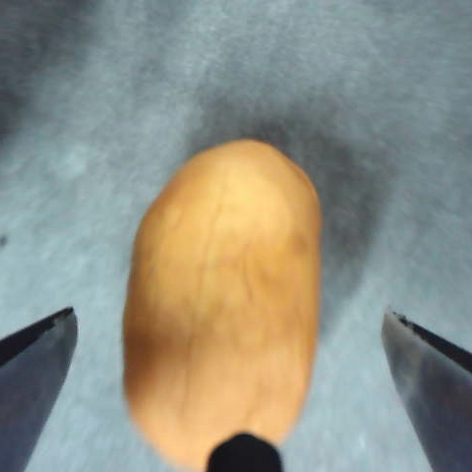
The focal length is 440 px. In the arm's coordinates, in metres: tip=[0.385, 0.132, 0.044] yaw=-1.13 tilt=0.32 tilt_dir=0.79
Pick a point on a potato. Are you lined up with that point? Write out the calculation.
Potato: pixel (221, 314)
Spot straight below the gripper: (238, 320)
Error right in the image ≈ -0.002 m
Error up in the image ≈ 0.008 m
Image right, in the arm's axes = (cos(yaw), sin(yaw)) = (cos(-1.13), sin(-1.13)) = (0.427, -0.904)
Image up, in the arm's axes = (-sin(yaw), cos(yaw)) = (0.904, 0.427)
Move = error right × image right + error up × image up = -0.002 × (0.427, -0.904) + 0.008 × (0.904, 0.427) = (0.006, 0.005) m
Goal = tip + move = (0.385, 0.132) + (0.006, 0.005) = (0.391, 0.137) m
Length of the move = √(0.006² + 0.005²) = 0.008 m
Lined up (within 0.02 m)? 0.008 < 0.02, so yes
